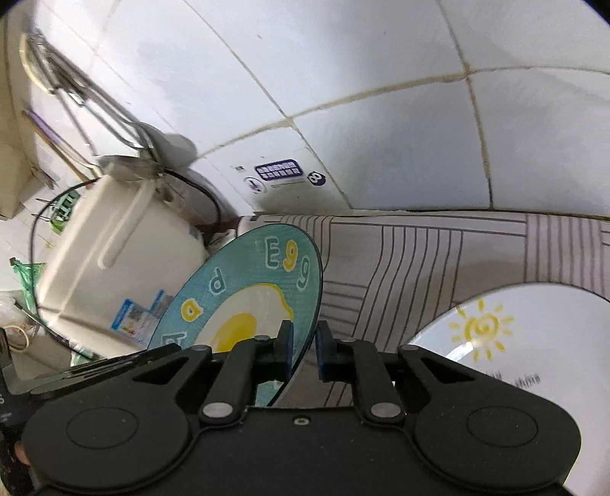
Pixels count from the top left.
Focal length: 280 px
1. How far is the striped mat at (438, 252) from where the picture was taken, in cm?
21.6
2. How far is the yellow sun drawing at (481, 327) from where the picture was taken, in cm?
14.3
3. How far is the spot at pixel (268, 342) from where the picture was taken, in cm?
9.9
